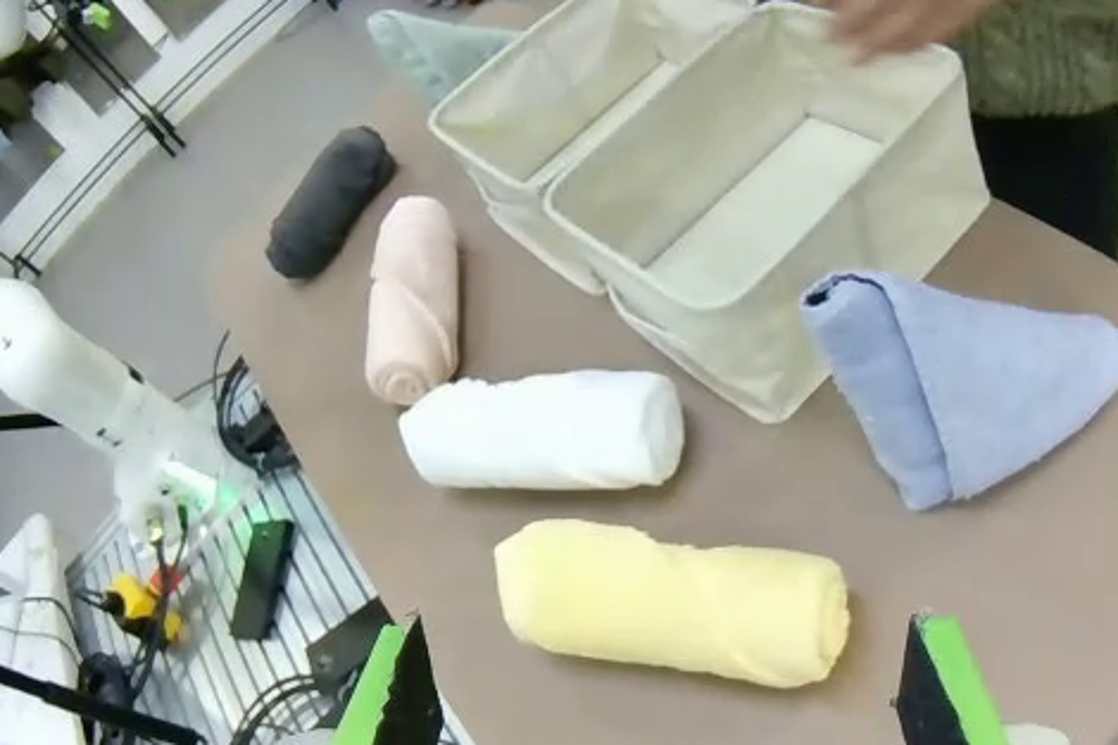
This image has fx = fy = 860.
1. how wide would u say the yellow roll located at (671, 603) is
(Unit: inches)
3.1
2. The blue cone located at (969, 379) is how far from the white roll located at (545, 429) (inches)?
11.9
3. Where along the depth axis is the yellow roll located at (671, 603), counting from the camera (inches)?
20.3
